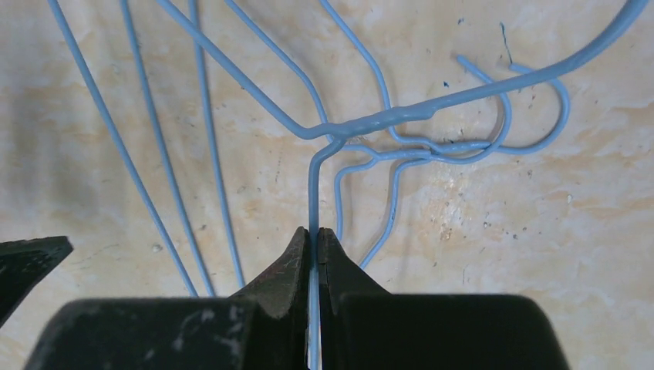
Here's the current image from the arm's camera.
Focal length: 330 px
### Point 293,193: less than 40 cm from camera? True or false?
True.

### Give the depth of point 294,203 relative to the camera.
Roughly 23.0 cm.

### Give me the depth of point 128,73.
Roughly 22.0 cm.

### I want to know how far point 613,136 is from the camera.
Roughly 19.5 cm.

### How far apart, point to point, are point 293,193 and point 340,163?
Roughly 3.8 cm.

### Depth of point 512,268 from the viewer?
Roughly 22.3 cm.

